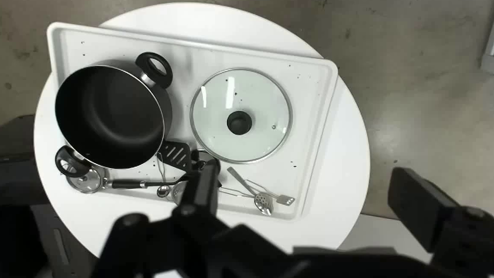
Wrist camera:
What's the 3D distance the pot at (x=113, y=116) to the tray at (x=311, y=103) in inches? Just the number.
19.6
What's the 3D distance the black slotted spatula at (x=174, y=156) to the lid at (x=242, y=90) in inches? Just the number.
9.7
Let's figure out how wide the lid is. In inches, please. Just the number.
9.8
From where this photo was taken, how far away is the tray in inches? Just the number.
28.9
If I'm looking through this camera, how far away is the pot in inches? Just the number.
31.8
